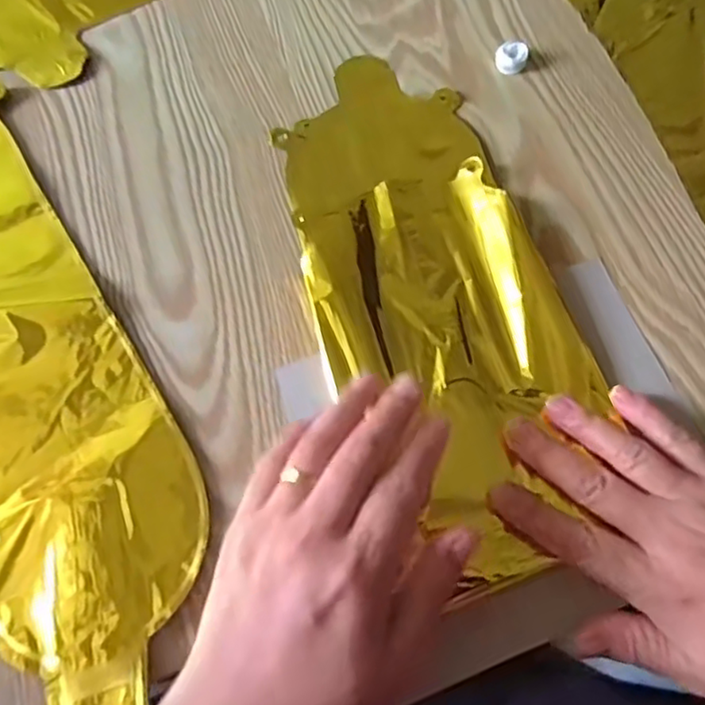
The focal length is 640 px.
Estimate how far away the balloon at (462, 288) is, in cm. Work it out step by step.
Endpoints: (314, 116), (547, 565)
Physical size ~ 28.3 cm
Size in the image = sqrt((547 - 314)**2 + (565 - 116)**2) = 506 px
Depth = focal length * physical size / size in the image = 640 * 28.3 / 506 = 35.8 cm
